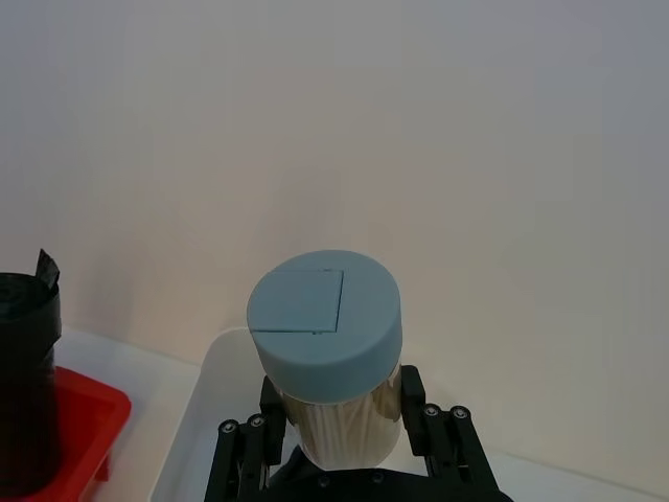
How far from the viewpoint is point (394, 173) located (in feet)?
0.929

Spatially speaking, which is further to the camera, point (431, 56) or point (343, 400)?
point (431, 56)

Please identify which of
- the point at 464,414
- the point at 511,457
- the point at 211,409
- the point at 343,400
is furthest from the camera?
the point at 511,457

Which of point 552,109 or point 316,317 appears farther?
point 552,109

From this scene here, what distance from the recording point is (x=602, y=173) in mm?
270

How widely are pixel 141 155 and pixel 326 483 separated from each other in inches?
10.27

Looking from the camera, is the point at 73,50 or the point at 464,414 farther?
the point at 73,50

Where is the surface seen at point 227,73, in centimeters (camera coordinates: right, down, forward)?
(-6.6, -11.2, 25.7)

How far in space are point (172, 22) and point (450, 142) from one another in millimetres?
186

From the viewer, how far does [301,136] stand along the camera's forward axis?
275 millimetres

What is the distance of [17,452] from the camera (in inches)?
9.66

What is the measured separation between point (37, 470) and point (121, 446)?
0.219 feet

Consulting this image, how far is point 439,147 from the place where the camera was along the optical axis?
27.1 cm

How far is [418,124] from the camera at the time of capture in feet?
0.868

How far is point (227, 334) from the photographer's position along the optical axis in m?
0.295

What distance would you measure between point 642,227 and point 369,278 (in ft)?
0.864

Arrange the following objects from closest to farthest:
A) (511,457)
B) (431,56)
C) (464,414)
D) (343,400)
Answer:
(343,400) → (464,414) → (431,56) → (511,457)

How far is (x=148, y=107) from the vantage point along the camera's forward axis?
0.893ft

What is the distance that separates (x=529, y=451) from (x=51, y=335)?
0.452 m

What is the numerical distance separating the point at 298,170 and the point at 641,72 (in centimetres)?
21.5

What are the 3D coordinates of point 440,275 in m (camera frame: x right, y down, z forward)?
(0.085, 0.019, 0.324)

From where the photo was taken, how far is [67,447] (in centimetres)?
28.7

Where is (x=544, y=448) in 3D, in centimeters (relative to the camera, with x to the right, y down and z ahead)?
(22.3, 20.7, 42.8)
